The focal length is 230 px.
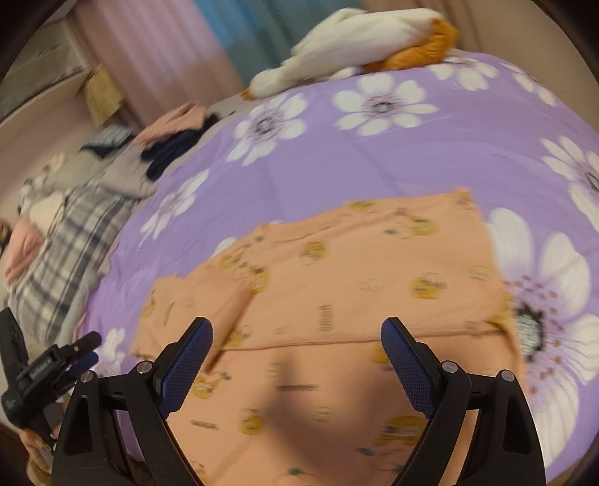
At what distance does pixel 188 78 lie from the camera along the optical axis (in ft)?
3.242

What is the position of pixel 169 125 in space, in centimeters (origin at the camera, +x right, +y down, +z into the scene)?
(-44.0, -45.0, 60.2)

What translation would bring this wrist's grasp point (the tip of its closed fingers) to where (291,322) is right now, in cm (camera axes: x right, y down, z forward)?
(-0.8, 2.0, 6.9)

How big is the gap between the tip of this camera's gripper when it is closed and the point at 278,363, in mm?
73

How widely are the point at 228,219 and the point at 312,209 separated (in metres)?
0.153

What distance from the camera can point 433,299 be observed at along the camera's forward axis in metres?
0.155

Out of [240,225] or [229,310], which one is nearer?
[229,310]

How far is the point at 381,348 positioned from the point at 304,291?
0.089 m

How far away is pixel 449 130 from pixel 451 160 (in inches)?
4.04

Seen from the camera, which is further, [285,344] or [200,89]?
[200,89]

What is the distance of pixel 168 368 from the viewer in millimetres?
67

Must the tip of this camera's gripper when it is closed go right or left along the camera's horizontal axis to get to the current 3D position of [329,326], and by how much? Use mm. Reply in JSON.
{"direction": "right", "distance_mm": 24}

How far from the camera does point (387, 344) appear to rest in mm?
102

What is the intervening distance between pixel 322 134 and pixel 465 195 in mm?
334

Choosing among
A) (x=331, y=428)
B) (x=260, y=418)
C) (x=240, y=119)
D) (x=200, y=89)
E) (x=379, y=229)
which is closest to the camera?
(x=331, y=428)

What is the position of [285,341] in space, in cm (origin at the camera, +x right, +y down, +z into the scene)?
(-1.1, 7.2, 18.7)

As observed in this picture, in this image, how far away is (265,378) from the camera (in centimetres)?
17.2

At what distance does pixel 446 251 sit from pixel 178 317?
28.8cm

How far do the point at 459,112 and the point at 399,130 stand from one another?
15.4cm

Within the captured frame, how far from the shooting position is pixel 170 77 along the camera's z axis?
956 mm

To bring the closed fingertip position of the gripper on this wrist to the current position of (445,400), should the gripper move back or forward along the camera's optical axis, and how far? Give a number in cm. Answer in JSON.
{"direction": "back", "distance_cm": 7.8}

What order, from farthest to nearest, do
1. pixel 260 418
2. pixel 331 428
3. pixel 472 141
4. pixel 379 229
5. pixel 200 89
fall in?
pixel 200 89, pixel 472 141, pixel 379 229, pixel 260 418, pixel 331 428

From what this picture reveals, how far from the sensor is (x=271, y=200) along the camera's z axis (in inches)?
13.62

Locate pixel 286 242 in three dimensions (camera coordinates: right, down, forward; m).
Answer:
(-0.015, -0.017, 0.264)

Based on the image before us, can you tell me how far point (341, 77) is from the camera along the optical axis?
49.3 centimetres

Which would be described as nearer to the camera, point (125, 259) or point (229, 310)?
point (229, 310)

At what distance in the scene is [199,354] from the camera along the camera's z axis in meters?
0.093
